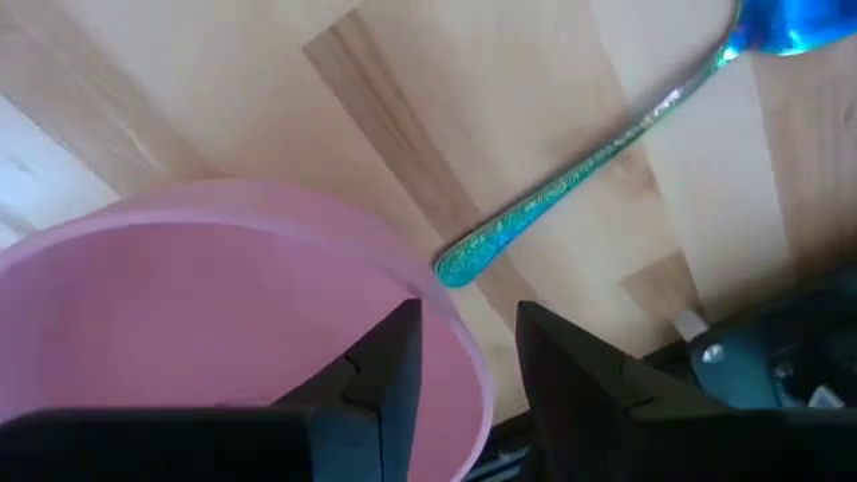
The forward distance from the fingertips along the gripper's axis to the iridescent blue spoon is 2.5 inches.
The lateral shift required before the jaws line up with the iridescent blue spoon is 4.1 inches right.
Seen from the wrist camera, the iridescent blue spoon sits off the gripper axis vertically, at 2.9 inches up.
